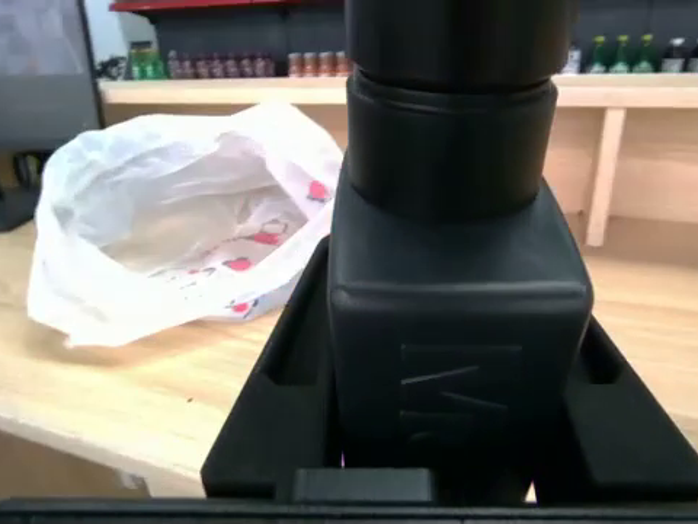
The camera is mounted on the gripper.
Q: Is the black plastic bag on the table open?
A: It's open, but it's white, not black
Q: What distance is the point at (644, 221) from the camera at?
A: 23.0 in
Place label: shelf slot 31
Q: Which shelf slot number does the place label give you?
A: 31
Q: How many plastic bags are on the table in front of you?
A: One
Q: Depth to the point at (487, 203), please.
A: 2.7 in
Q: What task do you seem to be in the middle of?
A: Possibly handling or filling a plastic bag
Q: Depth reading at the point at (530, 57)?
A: 2.3 in
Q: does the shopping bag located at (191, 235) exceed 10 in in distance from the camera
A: yes
